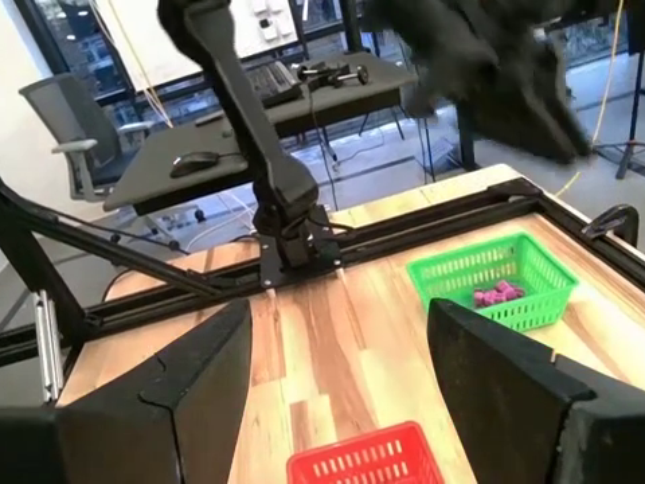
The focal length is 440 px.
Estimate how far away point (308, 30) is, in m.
3.107
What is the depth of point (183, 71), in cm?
290.8
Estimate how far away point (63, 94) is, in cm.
258.4
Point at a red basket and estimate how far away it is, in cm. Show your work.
Pixel: (387, 456)
Edges: (304, 453), (430, 453)
Apparent span = 430 - 304 = 126 px
Real span ≈ 10.0 cm
Distance from the camera = focal length · real span / apparent span = 440 · 10.0 / 126 = 34.9 cm
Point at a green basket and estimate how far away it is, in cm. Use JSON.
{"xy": [513, 260], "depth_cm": 54.1}
